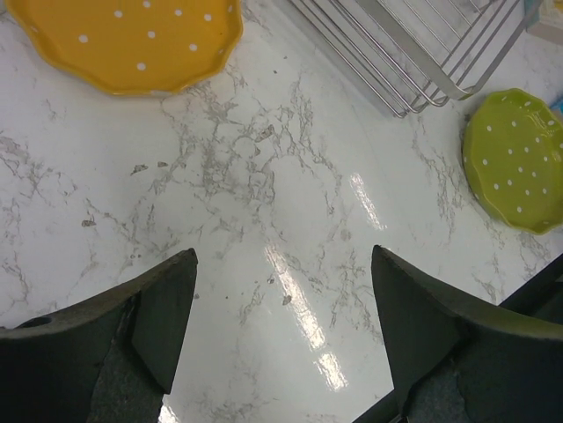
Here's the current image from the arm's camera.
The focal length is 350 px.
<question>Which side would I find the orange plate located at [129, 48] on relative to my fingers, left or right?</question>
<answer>left</answer>
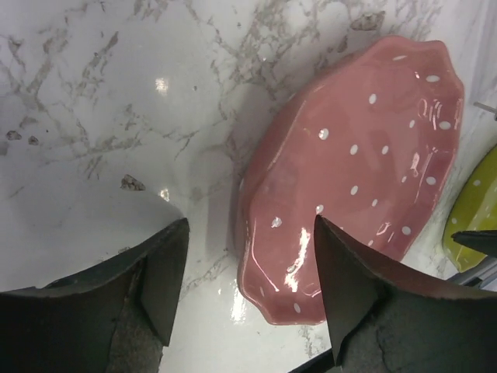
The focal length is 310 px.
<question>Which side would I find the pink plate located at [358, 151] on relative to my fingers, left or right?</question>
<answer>right</answer>
